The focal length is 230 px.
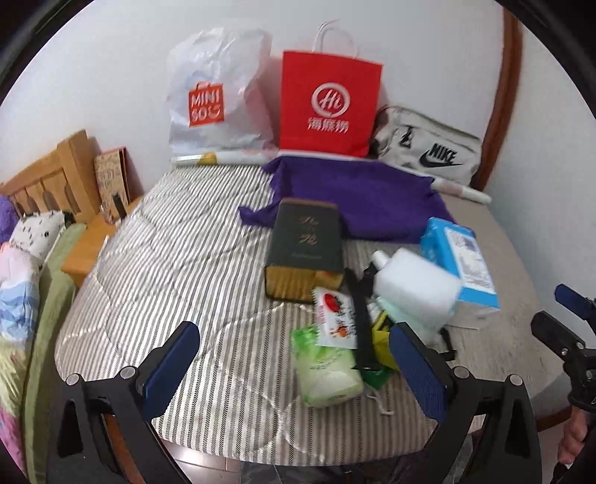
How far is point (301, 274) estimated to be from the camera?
0.220 meters

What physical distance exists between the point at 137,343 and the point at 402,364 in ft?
0.855

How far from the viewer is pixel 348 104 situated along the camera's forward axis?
42.8 cm

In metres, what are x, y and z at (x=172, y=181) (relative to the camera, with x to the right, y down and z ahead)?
(-0.269, -0.172, 0.434)

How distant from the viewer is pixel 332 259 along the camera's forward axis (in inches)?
8.84

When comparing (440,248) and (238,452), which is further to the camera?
(440,248)

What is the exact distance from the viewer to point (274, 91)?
449 millimetres

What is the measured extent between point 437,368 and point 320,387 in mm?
130

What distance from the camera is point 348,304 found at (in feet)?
0.743

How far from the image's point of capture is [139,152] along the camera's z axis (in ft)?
1.930

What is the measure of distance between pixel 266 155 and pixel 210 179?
131 millimetres

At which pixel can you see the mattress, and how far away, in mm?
[178, 260], 289 mm

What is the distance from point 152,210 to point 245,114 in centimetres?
27.3

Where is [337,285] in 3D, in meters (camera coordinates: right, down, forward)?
(0.044, 0.027, 0.230)

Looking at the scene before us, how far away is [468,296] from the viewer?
206mm

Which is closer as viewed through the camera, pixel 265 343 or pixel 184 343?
pixel 184 343

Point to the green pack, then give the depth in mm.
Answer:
[326,366], 183 mm

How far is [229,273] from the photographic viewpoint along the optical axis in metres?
0.285

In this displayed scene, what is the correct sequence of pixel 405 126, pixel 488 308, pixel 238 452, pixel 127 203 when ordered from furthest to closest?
pixel 127 203, pixel 405 126, pixel 488 308, pixel 238 452
